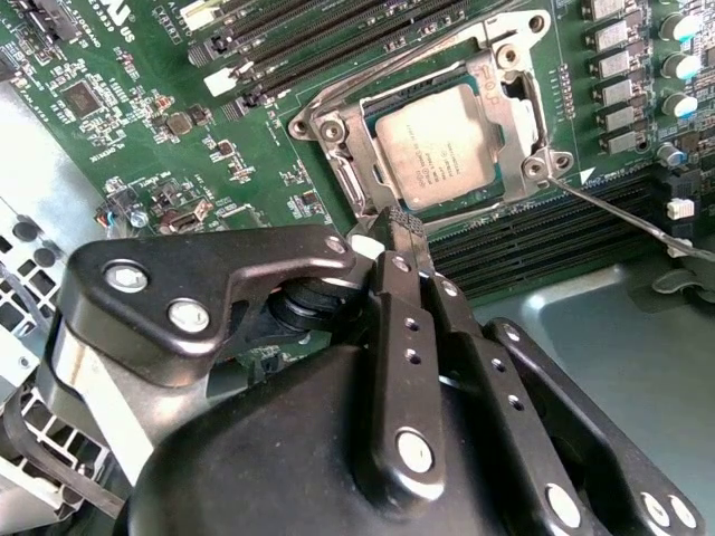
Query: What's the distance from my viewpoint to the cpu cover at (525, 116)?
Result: Roughly 16.0 cm.
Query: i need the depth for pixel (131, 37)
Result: Roughly 16.0 cm.
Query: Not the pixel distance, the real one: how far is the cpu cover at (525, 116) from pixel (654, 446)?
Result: Roughly 12.5 cm.
